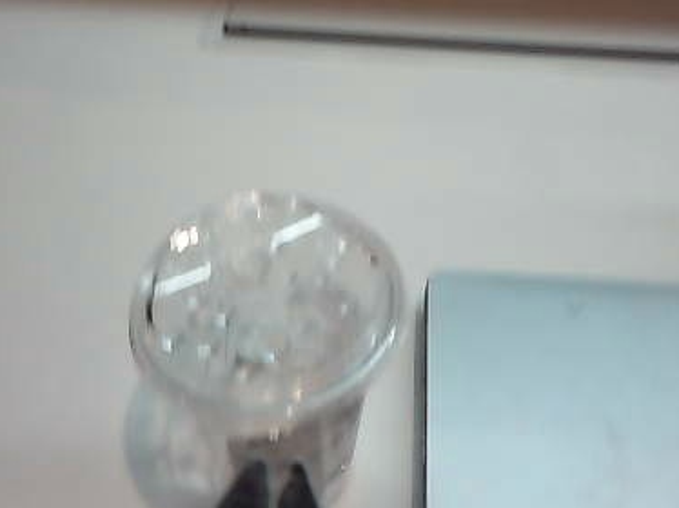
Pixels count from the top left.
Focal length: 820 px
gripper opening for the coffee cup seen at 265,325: 8.6 centimetres
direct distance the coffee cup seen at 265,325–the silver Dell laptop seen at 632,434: 17.2 centimetres
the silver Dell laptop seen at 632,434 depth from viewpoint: 34.5 centimetres
